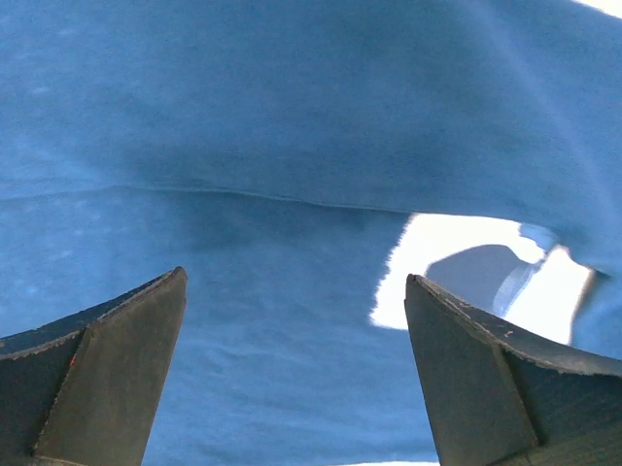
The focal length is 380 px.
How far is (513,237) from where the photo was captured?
21.0 centimetres

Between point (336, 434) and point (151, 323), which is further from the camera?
point (336, 434)

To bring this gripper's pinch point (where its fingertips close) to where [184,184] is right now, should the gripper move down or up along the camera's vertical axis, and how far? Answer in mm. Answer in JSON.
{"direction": "up", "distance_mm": 39}

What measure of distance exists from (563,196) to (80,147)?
236 millimetres

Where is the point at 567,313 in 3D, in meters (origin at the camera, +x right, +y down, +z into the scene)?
(0.169, 0.051, 0.247)

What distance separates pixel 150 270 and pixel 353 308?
10.8cm

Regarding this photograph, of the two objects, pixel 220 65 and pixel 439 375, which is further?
pixel 220 65

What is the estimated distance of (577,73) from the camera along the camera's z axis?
174 millimetres

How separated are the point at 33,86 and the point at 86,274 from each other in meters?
0.081

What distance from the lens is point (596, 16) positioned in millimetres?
163

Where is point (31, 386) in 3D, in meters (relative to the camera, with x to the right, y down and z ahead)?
(-0.050, 0.027, 0.068)

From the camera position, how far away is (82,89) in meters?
0.140

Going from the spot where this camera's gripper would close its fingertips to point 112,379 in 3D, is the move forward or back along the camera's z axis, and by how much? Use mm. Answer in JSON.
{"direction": "back", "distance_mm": 55}

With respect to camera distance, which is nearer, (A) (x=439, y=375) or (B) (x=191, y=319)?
(A) (x=439, y=375)

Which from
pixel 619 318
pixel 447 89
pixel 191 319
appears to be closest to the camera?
pixel 447 89

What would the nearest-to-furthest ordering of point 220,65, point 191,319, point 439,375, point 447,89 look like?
point 439,375, point 220,65, point 447,89, point 191,319

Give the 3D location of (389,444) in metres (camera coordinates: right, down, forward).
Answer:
(0.059, 0.154, 0.278)

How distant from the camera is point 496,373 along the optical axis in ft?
0.249

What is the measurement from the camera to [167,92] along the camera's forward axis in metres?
0.146

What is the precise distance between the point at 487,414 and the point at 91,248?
6.52 inches

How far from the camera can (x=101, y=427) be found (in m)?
0.090

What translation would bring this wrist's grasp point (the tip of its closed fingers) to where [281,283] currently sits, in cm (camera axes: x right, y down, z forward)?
(-0.9, 0.7, 4.7)

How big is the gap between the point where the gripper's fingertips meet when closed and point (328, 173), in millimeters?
53

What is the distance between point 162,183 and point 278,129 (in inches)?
2.14

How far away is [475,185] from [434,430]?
0.123 m

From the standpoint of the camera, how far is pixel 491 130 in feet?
0.586

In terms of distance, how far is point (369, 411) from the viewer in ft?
0.842
